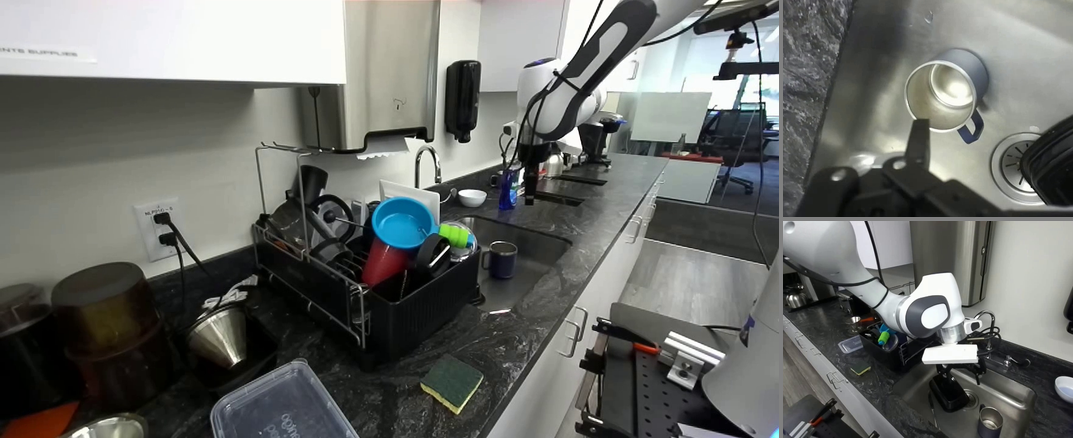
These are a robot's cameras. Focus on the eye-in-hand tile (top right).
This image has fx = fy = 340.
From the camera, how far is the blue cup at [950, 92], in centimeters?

49.9 centimeters

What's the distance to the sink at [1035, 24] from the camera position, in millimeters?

427 millimeters

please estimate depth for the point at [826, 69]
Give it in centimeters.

40.6 centimeters

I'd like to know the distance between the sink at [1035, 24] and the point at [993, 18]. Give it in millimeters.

57 millimeters

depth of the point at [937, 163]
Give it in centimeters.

54.4 centimeters

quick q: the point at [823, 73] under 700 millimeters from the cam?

yes

